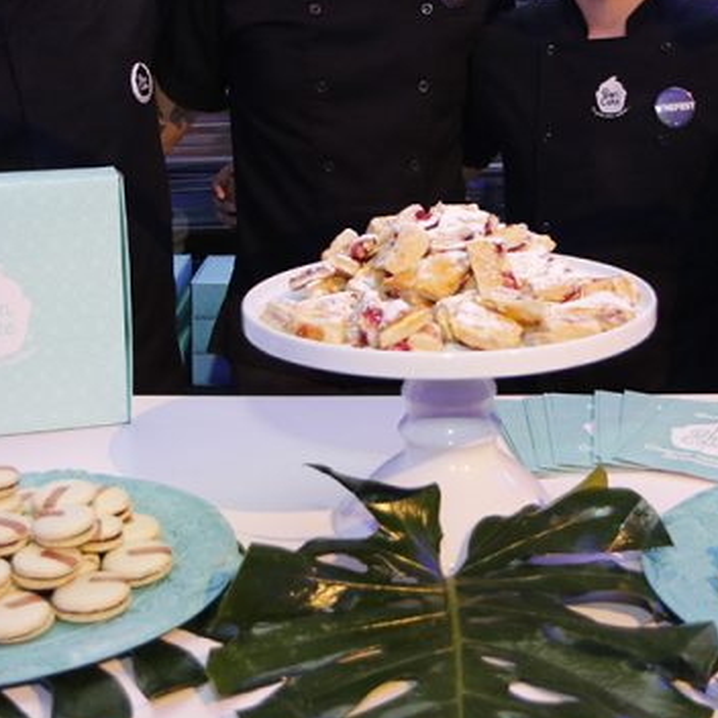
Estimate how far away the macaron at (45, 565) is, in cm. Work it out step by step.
Opposite edges: (11, 568), (81, 568)
Physical span ≈ 5.8 cm
Apparent span = 81 - 11 = 70 px
Focal length ≈ 1310 px
Depth = focal length * physical span / apparent span = 1310 * 5.8 / 70 = 108.5 cm
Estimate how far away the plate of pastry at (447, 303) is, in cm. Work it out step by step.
Opposite edges: (244, 295), (656, 298)
Physical span ≈ 39.6 cm
Apparent span = sqrt((656 - 244)^2 + (298 - 295)^2) = 412 px
Depth = focal length * physical span / apparent span = 1310 * 39.6 / 412 = 125.9 cm
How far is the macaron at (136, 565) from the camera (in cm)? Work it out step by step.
Opposite edges: (100, 570), (172, 561)
Physical span ≈ 6.1 cm
Apparent span = sqrt((172 - 100)^2 + (570 - 561)^2) = 73 px
Depth = focal length * physical span / apparent span = 1310 * 6.1 / 73 = 109.5 cm
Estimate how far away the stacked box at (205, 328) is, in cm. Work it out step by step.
Opposite edges: (213, 255), (205, 388)
Physical span ≈ 35.4 cm
Apparent span = sqrt((213 - 205)^2 + (388 - 255)^2) = 133 px
Depth = focal length * physical span / apparent span = 1310 * 35.4 / 133 = 348.7 cm
